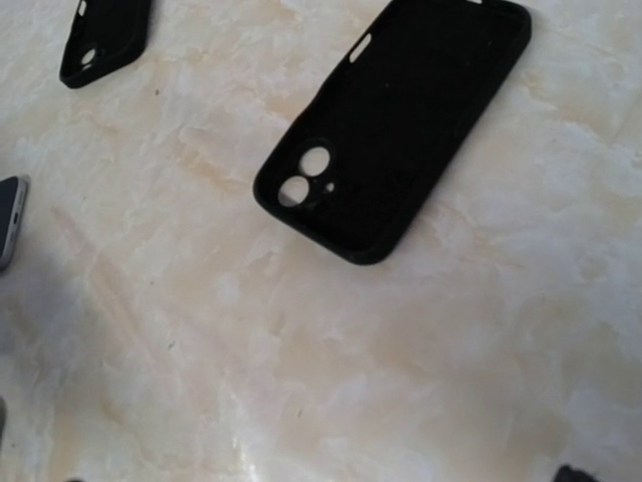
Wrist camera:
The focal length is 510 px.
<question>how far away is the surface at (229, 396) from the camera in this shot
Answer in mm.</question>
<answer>213 millimeters</answer>
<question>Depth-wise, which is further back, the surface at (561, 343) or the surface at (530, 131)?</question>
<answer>The surface at (530, 131)</answer>
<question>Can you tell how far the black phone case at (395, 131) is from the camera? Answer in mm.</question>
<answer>230 millimeters</answer>
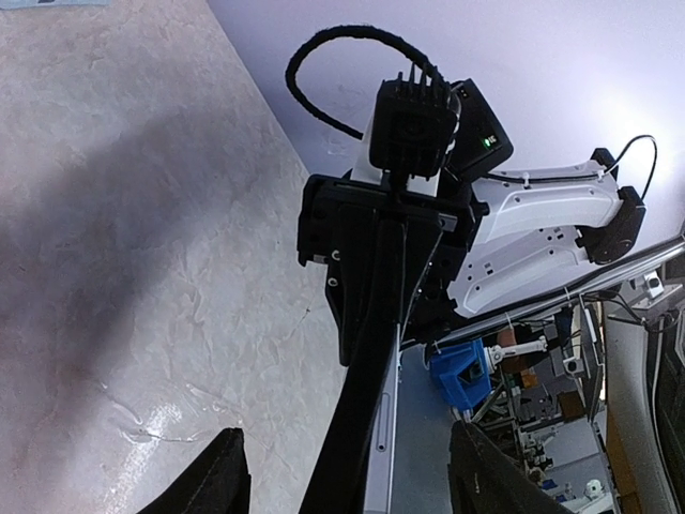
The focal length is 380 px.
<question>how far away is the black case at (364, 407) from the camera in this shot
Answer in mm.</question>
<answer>102 millimeters</answer>
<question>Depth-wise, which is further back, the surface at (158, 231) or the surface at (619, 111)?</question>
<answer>The surface at (619, 111)</answer>
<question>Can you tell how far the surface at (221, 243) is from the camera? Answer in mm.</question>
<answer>341 millimeters</answer>
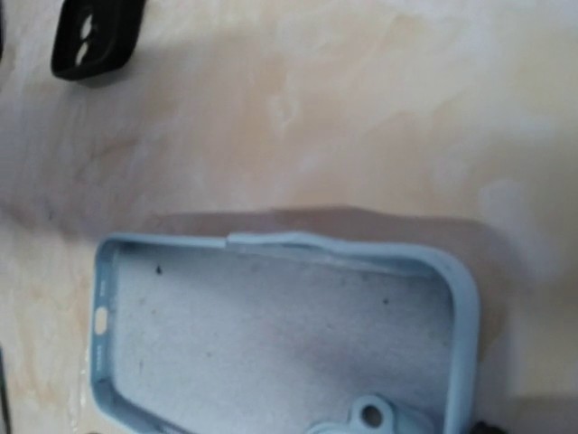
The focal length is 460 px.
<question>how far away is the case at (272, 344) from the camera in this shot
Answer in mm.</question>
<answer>132 millimeters</answer>
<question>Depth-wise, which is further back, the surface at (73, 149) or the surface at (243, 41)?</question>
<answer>The surface at (73, 149)</answer>
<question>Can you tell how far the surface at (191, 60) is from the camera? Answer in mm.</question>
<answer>176 millimeters</answer>
